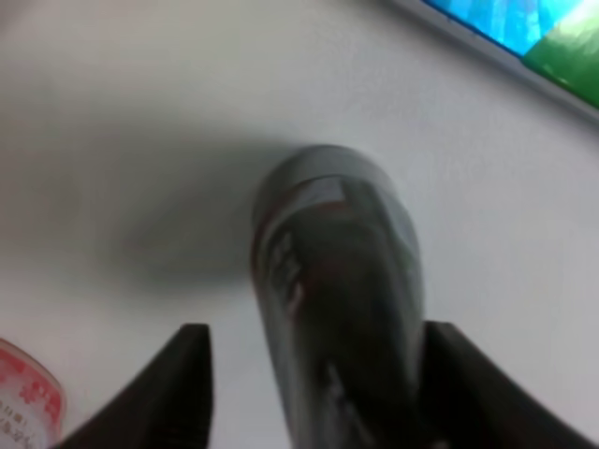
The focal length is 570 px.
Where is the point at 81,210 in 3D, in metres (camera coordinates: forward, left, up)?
(0.176, 0.067, 0.004)

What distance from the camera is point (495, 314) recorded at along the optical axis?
207 mm

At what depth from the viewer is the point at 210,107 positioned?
0.165 meters

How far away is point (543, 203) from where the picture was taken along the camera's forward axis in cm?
18.8

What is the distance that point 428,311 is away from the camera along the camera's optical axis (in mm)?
203

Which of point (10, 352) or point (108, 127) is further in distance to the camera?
point (10, 352)

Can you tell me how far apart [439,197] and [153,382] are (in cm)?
11.9

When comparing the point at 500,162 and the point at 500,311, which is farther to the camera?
the point at 500,311

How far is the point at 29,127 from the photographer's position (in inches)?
6.43

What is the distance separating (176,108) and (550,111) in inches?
4.40

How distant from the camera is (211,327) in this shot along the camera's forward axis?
19.9 centimetres

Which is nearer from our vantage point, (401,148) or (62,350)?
(401,148)

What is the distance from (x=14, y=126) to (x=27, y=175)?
0.015m

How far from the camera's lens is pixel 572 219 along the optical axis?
7.55 inches

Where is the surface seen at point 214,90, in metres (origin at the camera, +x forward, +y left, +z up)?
(0.163, 0.025, 0.038)

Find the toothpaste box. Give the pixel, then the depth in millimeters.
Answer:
[523, 28], 121 millimeters

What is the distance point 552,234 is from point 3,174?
6.87 inches

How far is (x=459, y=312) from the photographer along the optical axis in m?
0.205
